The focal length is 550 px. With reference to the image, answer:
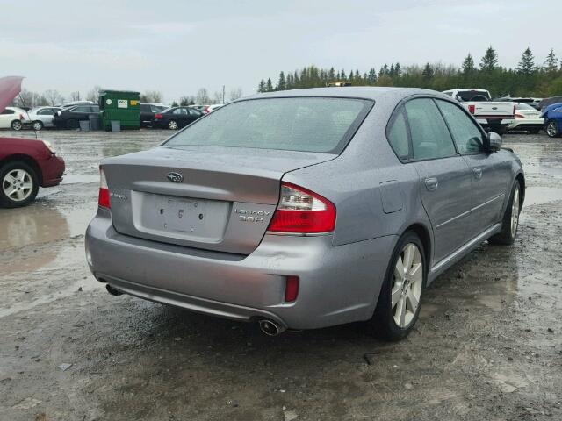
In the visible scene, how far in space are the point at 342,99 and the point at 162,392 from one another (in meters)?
2.15

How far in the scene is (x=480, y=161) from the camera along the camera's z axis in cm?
461

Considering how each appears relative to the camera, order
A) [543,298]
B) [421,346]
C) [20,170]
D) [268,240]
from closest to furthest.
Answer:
[268,240], [421,346], [543,298], [20,170]

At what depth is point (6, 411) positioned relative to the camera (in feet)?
8.93

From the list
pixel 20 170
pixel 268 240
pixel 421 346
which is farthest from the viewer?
pixel 20 170

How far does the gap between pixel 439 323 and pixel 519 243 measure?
2.64m

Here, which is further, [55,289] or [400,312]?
[55,289]

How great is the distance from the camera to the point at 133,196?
126 inches

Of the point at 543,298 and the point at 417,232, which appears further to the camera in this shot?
the point at 543,298

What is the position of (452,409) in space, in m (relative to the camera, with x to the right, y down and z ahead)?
(0.84, 0.97, 2.71)

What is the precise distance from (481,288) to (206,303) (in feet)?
8.52

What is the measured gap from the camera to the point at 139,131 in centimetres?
3316

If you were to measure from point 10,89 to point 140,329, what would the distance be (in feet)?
13.6

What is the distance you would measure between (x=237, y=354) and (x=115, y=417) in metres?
0.86

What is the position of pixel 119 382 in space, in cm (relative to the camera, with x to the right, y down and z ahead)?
(-87, 93, 298)

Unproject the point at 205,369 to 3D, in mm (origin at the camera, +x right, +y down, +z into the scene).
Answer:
(-424, 900, 3129)

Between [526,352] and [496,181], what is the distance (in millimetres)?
2023

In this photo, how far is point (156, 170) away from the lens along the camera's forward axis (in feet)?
10.0

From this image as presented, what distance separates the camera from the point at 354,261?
2.89m

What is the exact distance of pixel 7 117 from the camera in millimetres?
31469

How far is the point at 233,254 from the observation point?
2842 mm

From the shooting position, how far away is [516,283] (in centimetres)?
460

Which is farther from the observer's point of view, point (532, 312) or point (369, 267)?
point (532, 312)
